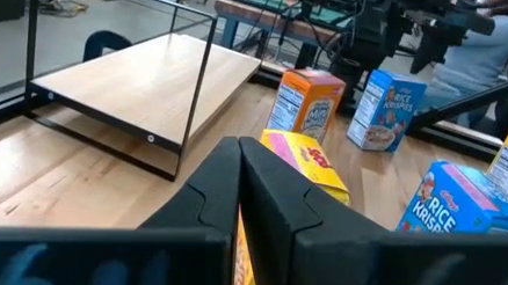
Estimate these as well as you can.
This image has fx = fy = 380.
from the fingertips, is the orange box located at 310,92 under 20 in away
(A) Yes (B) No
(A)
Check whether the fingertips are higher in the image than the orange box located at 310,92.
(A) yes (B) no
(B)
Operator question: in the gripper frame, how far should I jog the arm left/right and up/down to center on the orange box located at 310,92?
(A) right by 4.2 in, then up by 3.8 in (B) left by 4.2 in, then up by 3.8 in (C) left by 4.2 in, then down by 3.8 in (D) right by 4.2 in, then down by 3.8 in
(D)
